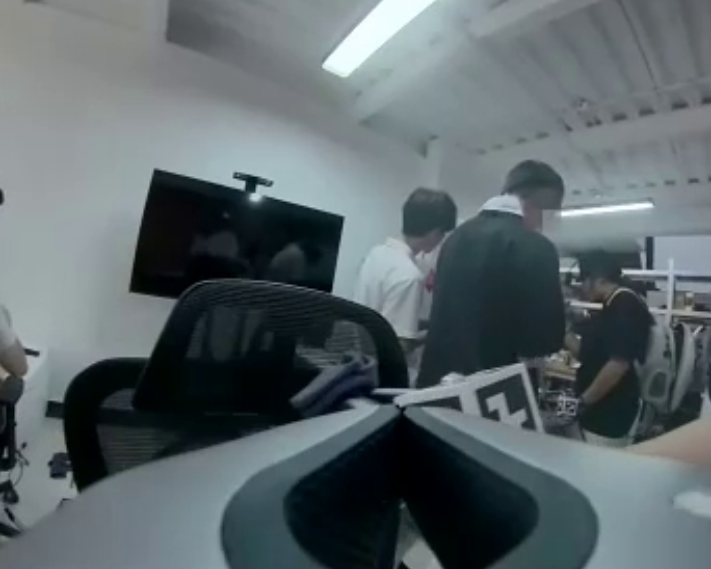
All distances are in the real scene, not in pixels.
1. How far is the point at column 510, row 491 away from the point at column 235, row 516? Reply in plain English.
Straight-line distance, the point at column 510, row 491 to the point at column 235, row 516: 6.0cm.
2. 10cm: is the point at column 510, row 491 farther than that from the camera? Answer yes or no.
No
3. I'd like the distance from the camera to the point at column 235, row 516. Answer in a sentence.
The camera's distance to the point at column 235, row 516 comes out to 5.4cm.
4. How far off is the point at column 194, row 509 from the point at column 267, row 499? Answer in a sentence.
In the real scene, the point at column 267, row 499 and the point at column 194, row 509 are separated by 1.5cm, point to point.
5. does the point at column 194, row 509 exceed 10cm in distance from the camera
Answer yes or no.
No
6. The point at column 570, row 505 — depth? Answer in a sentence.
From the lens, the point at column 570, row 505 is about 5.0cm away.
